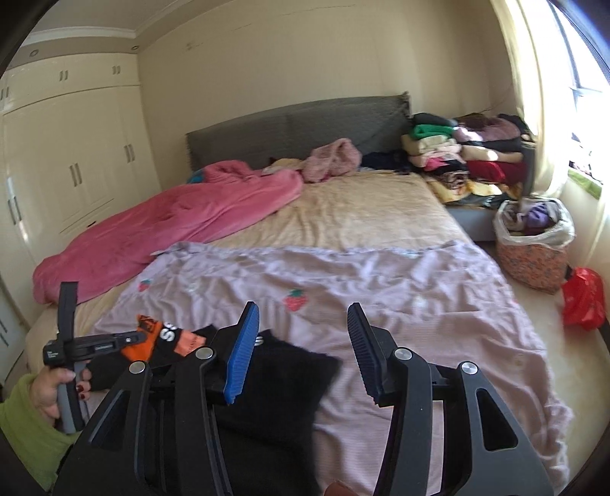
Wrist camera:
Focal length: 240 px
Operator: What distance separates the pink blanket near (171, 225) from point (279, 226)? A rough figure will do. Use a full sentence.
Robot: The vector from the pink blanket near (171, 225) to point (279, 226) has a length of 476 mm.
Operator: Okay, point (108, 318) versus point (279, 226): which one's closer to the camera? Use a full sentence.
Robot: Out of point (108, 318) and point (279, 226), closest to the camera is point (108, 318).
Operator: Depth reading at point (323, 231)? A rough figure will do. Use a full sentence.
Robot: The estimated depth of point (323, 231) from the camera is 852 mm.
